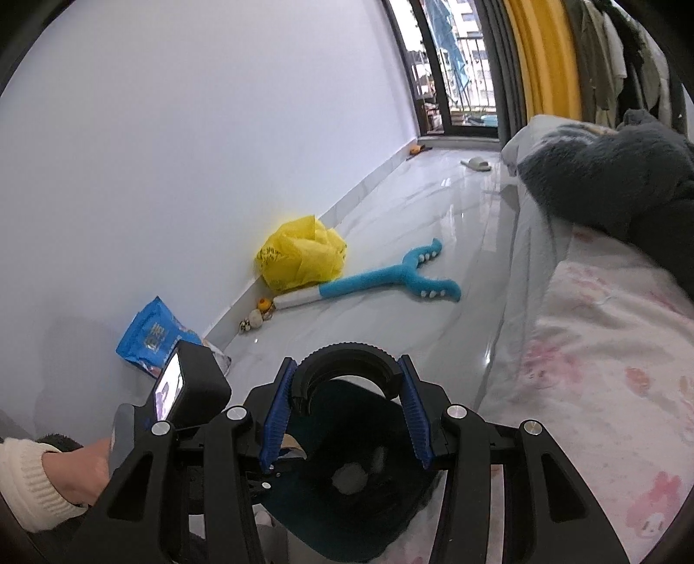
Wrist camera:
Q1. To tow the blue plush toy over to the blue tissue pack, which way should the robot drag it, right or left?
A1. left

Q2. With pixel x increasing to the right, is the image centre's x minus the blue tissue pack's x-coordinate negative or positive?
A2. positive

